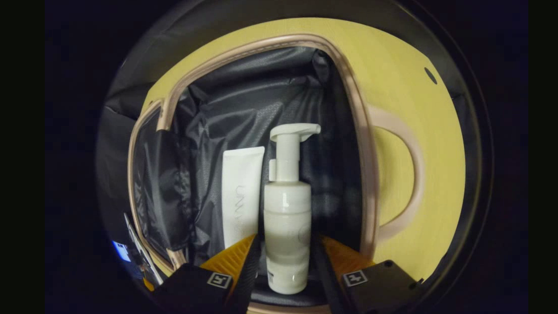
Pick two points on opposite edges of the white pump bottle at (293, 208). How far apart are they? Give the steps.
Real size ≈ 3.5 cm
Endpoints: (263, 205), (311, 210)
Apparent size = √((311 - 263)² + (210 - 205)²) = 48 px
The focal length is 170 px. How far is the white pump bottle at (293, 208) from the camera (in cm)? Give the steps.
Depth = focal length × real size / apparent size = 170 × 3.5 / 48 = 12.4 cm
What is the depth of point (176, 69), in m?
0.210
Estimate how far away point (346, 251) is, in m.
0.100
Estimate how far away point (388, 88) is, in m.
0.180
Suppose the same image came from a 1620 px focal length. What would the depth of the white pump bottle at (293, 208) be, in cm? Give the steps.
Depth = focal length × real size / apparent size = 1620 × 3.5 / 48 = 118.1 cm
